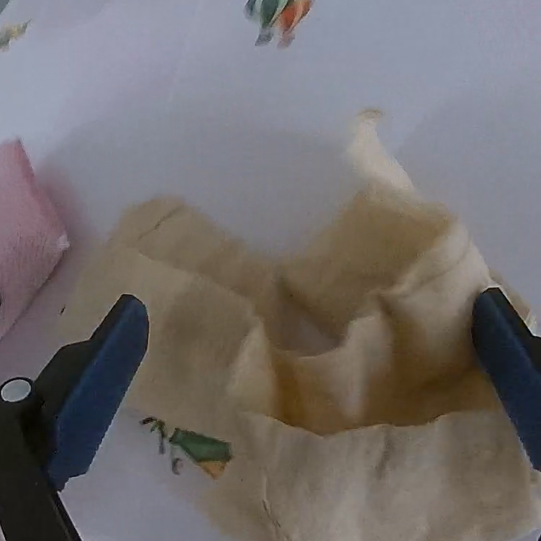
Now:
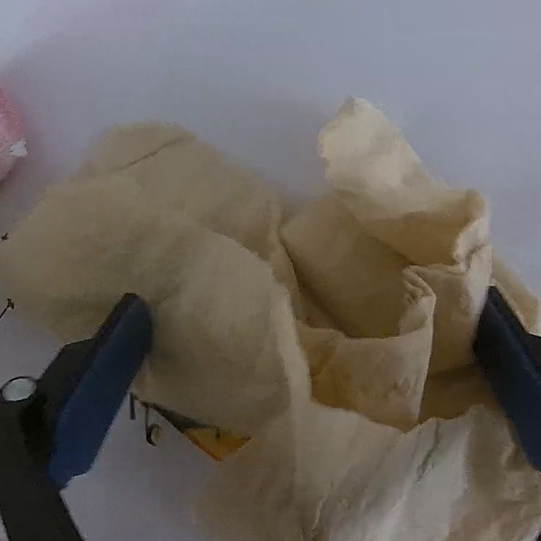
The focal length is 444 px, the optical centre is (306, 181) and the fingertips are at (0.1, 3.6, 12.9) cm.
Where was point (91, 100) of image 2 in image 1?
[116, 187]
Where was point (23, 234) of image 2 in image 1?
[73, 305]
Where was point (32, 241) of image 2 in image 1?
[79, 309]
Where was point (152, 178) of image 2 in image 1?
[156, 246]
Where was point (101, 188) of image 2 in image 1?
[121, 258]
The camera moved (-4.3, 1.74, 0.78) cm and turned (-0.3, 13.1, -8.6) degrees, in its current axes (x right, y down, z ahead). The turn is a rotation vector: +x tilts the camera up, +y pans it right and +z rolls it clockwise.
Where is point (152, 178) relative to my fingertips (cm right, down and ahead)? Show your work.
Same point in image 1: (156, 246)
Lens distortion: small
Without the rotation = (156, 246) rotated by (0.3, -13.1, 8.6) degrees = (22, 217)
Parallax in x = 22 - 152 = -130 px
Pixels from centre = 22 - 306 = -284 px
Depth = (focal length · move right - pixels from centre · move ahead) / parallax = (444 · (-4.3) - (-284) · 0.78) / (-130) = (-1909.2 - (-221.52)) / (-130) = -1687.68 / (-130) = 13.0 cm
Right of the camera ≈ -4.7 cm
Down from the camera ≈ -0.1 cm
Offset = (right, down, depth) - fingertips = (-4.7, -0.1, 13.0) - (0.1, 3.6, 12.9) = (-4.8, -3.7, 0.1) cm
Between the fingers? no
